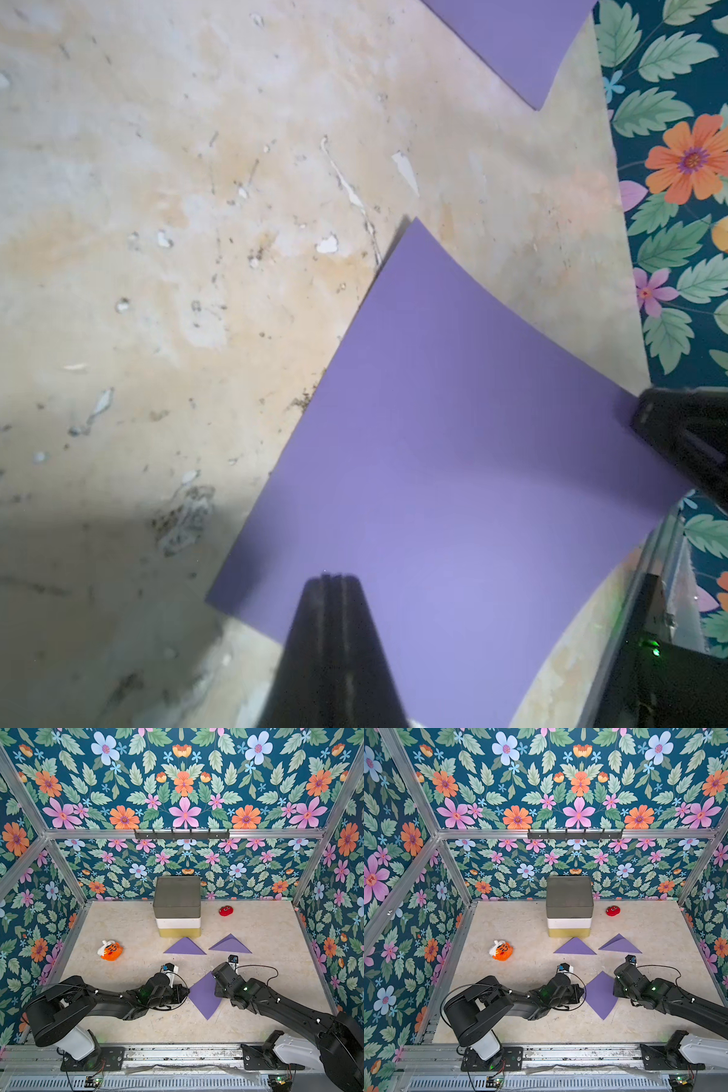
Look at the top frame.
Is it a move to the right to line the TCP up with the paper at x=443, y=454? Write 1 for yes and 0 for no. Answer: 1
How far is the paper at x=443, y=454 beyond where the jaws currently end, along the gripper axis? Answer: ~5.8 cm.
